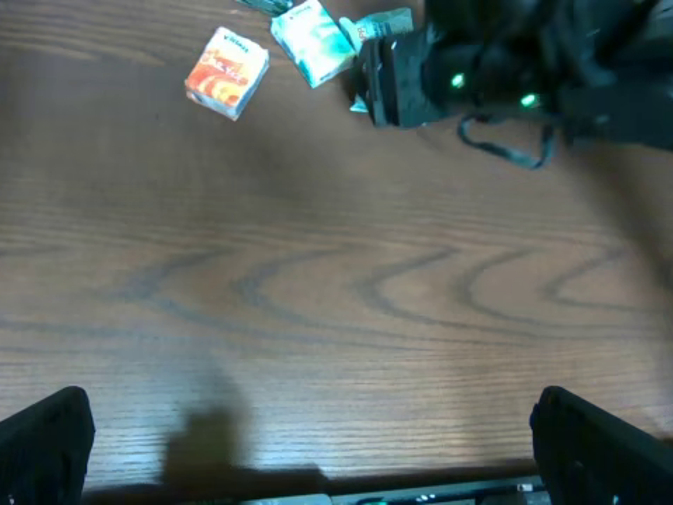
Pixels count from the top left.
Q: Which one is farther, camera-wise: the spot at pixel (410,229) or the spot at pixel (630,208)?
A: spot at pixel (630,208)
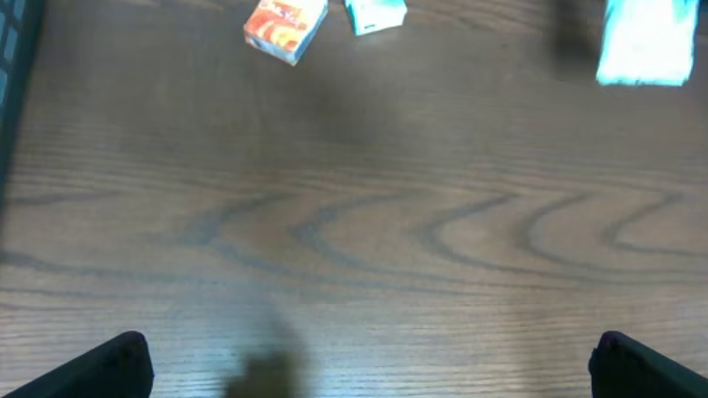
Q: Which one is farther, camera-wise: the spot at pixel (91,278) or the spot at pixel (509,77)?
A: spot at pixel (509,77)
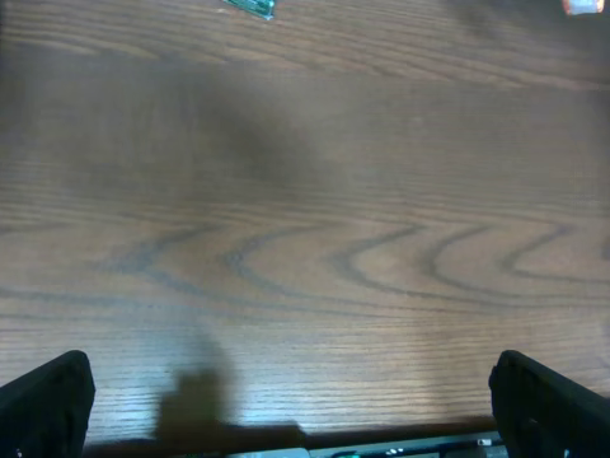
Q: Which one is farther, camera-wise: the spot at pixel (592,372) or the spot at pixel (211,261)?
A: spot at pixel (592,372)
